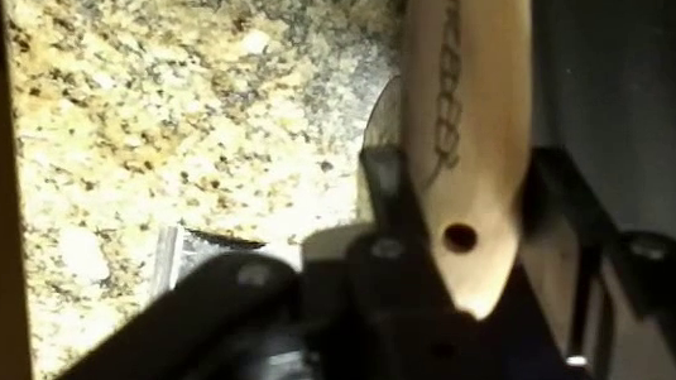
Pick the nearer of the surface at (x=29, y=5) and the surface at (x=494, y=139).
the surface at (x=494, y=139)
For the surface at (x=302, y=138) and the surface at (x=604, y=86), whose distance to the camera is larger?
the surface at (x=302, y=138)
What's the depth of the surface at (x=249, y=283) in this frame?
11.8 centimeters
